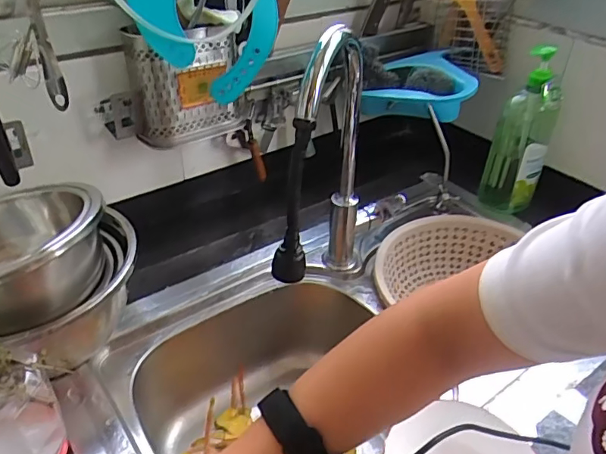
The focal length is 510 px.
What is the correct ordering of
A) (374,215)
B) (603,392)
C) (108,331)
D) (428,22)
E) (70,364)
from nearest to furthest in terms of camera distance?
1. (603,392)
2. (70,364)
3. (108,331)
4. (374,215)
5. (428,22)

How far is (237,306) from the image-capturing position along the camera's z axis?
2.588ft

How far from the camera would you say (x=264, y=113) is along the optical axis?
93.3 cm

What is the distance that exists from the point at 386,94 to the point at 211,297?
47.2cm

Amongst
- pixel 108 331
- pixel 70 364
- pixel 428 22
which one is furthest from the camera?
pixel 428 22

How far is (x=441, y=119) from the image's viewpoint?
93.4 cm

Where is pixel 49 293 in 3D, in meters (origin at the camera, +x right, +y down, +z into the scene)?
(-0.291, 0.077, 0.582)

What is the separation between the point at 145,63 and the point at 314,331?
49.4cm

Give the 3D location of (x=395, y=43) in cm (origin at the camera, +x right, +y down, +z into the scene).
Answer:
(19.4, -38.4, 106.1)

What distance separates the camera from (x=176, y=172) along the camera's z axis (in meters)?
0.905

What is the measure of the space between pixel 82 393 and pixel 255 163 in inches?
20.59

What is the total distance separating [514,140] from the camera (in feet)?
3.087

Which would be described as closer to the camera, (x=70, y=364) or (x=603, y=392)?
(x=603, y=392)

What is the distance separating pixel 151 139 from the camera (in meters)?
0.762

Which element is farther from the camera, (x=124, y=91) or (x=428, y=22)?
(x=428, y=22)

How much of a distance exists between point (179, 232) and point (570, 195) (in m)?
0.770

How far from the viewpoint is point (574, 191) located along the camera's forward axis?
1.012 meters

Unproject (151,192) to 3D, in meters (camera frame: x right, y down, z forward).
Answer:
(-0.266, -0.061, 0.892)

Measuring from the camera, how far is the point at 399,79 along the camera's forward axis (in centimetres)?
93.9

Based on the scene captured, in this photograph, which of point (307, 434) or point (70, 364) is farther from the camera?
point (70, 364)

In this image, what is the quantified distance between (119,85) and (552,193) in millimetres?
820

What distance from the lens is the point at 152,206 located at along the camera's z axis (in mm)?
889

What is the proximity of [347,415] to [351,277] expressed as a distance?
18.76 inches
